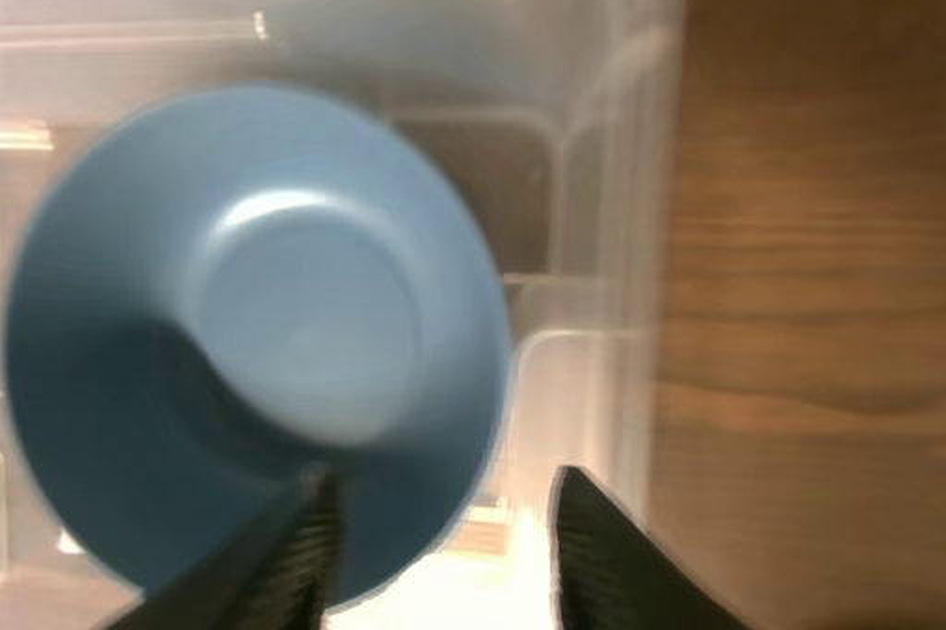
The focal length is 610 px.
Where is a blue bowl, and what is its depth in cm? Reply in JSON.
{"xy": [255, 341], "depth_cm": 27.6}
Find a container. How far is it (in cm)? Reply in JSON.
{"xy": [508, 56], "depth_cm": 25.5}
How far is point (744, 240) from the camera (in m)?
0.244
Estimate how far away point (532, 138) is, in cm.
25.6
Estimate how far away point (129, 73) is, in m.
0.285
